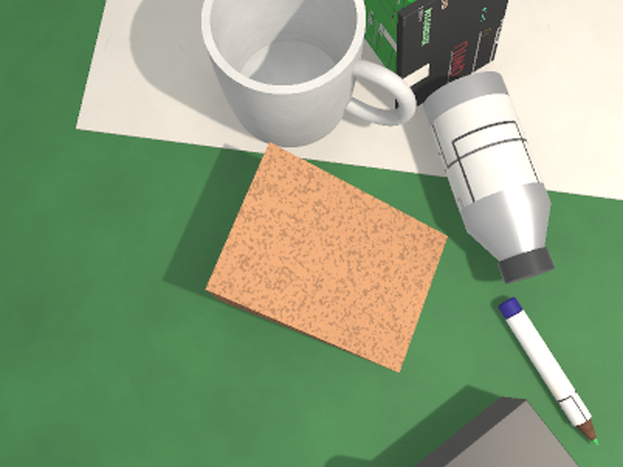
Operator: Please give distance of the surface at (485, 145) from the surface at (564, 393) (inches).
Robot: 6.0 in
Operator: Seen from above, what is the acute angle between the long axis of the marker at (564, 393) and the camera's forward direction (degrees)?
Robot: 28 deg
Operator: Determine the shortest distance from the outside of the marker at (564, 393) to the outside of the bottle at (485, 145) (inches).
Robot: 0.4 in
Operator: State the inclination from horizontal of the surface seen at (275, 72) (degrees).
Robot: 0 deg
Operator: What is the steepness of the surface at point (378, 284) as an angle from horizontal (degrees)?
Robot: 24 deg
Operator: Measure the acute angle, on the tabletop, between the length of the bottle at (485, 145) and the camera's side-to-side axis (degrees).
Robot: 74 deg
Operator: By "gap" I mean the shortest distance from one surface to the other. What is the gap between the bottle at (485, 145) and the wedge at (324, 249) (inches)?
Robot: 0.6 in
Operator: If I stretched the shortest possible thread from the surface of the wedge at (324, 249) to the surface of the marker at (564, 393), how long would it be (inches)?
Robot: 1.7 in
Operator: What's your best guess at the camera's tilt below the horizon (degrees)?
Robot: 77 deg
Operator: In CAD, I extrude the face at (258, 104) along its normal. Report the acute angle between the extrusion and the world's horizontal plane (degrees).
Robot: 1 deg
